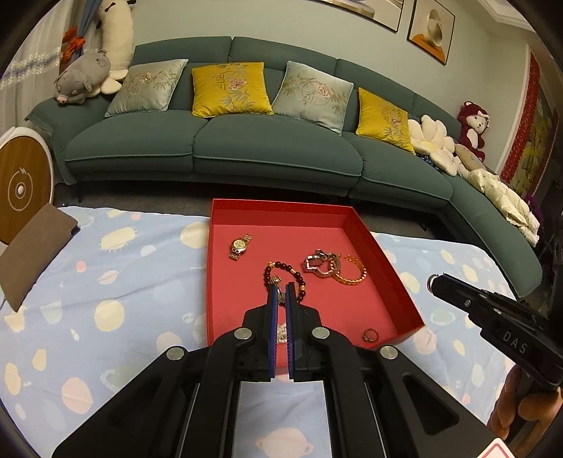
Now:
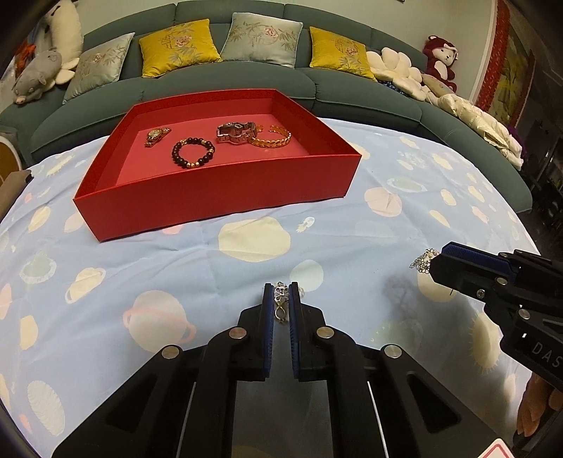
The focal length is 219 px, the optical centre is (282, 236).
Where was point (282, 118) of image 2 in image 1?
[355, 242]
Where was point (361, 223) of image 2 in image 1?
hidden
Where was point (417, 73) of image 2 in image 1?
[451, 143]
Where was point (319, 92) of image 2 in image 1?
[365, 169]
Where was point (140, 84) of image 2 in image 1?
[190, 124]
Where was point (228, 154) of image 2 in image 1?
[317, 292]
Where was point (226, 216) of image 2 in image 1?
hidden
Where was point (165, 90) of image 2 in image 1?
[218, 141]
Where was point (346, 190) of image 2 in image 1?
[404, 339]
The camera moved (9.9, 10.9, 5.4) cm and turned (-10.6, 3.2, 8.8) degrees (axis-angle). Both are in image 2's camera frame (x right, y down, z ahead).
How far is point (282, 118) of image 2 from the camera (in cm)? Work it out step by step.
Same point in image 1: (355, 242)
Lens distortion: too large to triangulate
Estimated depth ≈ 30.3 cm
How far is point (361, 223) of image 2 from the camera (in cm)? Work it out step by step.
Same point in image 1: hidden, so can't triangulate
Estimated depth ≈ 18.9 cm
